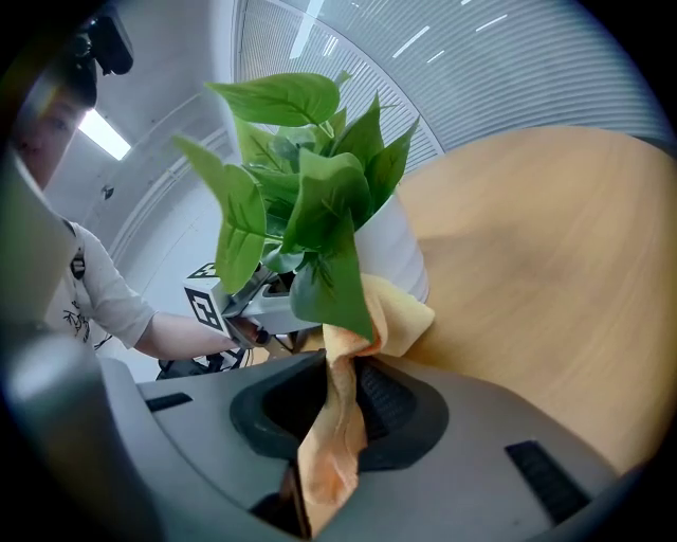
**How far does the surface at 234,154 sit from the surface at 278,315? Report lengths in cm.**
Roughly 321.7 centimetres.

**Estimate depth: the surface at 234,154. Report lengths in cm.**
I'd say 201.4 centimetres.

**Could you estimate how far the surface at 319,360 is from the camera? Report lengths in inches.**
Approximately 3.4 inches.

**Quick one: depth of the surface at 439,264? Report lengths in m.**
About 0.166 metres.

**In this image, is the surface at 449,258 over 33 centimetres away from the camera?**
no

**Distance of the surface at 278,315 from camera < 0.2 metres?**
yes

